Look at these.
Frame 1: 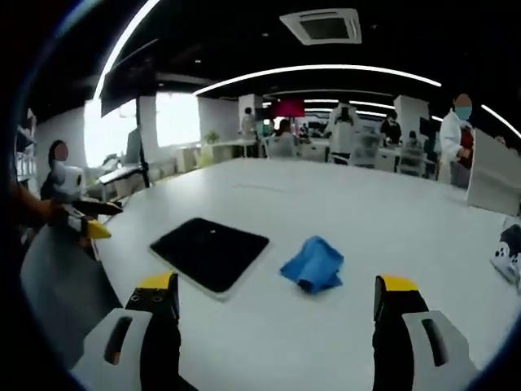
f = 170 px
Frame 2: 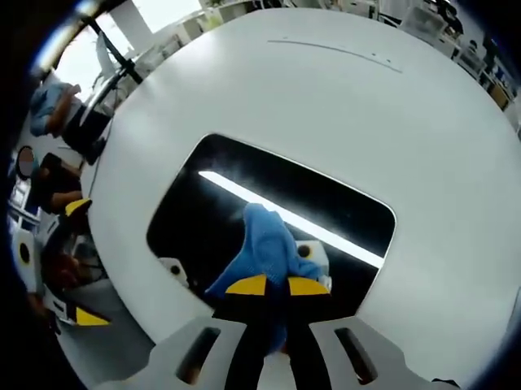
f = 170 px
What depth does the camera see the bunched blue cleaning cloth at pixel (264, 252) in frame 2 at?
About 10.8 centimeters from the camera.
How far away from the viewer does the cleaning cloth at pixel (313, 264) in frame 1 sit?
24.0 centimeters from the camera.
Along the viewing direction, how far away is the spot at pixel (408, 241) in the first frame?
Looks like 28.6 centimeters.
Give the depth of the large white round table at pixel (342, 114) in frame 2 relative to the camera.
The camera is 17.3 centimeters from the large white round table at pixel (342, 114) in frame 2.
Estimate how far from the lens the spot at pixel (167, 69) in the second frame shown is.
Roughly 34.7 centimeters.
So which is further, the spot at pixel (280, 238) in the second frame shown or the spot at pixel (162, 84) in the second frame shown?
My answer is the spot at pixel (162, 84) in the second frame shown.
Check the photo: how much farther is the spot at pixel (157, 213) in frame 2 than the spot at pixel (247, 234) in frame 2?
Looks like 5.2 centimeters.
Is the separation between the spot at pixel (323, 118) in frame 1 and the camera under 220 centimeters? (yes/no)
no
